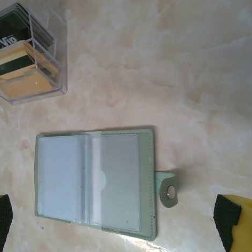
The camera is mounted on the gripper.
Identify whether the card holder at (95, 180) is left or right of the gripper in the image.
left
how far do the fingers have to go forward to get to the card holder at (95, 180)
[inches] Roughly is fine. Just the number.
4
